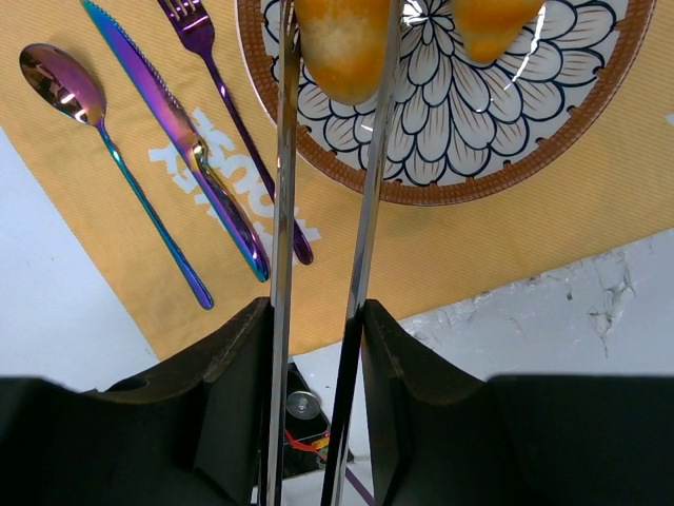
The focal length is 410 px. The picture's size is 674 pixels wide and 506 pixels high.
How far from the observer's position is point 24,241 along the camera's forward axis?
0.331 meters

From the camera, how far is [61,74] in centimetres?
25.5

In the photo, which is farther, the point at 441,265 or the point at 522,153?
the point at 441,265

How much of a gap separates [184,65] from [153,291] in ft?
0.565

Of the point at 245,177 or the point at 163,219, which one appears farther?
the point at 163,219

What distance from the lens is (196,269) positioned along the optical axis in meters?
0.319

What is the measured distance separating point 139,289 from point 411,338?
0.288 meters

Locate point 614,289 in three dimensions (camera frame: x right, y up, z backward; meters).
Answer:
(0.194, -0.021, -0.280)

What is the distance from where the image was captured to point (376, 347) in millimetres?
102

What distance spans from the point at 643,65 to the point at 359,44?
170mm

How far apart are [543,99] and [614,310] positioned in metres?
0.159

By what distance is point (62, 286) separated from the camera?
343 millimetres

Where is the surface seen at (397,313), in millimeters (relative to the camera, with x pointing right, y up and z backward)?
(48, -40, -307)

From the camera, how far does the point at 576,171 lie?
0.256 m

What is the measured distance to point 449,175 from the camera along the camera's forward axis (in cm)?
24.5

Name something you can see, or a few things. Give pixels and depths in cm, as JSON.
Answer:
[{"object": "iridescent spoon", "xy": [64, 84], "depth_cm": 25.9}, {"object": "flower-patterned plate", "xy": [495, 138], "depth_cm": 24.0}]

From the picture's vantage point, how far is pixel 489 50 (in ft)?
0.693

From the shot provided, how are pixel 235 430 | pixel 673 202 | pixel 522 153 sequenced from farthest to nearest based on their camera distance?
1. pixel 673 202
2. pixel 522 153
3. pixel 235 430
